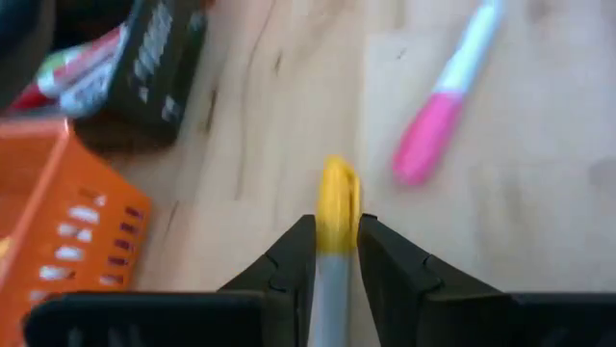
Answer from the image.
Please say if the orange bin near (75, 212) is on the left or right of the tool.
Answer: left
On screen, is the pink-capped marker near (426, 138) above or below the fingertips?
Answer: above
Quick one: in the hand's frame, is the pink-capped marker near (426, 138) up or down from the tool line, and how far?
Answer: 2.9 centimetres up
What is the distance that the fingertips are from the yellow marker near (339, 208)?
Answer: 0.8 centimetres
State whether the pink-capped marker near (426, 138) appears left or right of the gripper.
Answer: right
